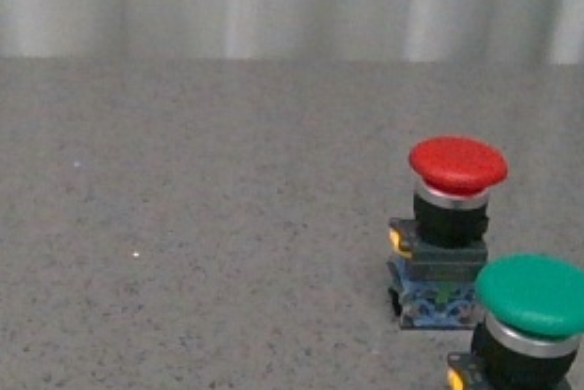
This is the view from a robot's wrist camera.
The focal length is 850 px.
- How much is the width of the red-capped button at (457,165)? I need it in centimetres.
= 3.7
